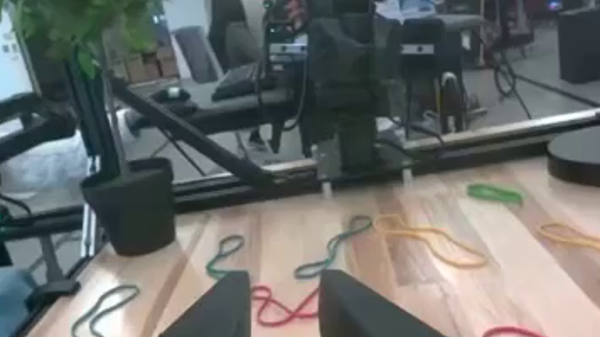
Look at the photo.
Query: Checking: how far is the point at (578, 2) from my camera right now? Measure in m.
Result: 4.504 metres.
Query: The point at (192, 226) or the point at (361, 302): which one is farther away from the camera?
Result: The point at (192, 226).
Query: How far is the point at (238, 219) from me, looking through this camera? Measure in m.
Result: 0.719 metres.
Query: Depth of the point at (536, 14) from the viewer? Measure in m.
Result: 4.603 metres.
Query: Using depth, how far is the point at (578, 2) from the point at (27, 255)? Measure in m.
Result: 4.706 metres.
